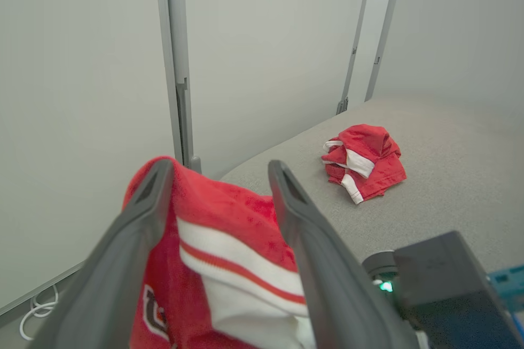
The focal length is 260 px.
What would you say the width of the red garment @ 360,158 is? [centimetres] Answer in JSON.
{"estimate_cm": 14}
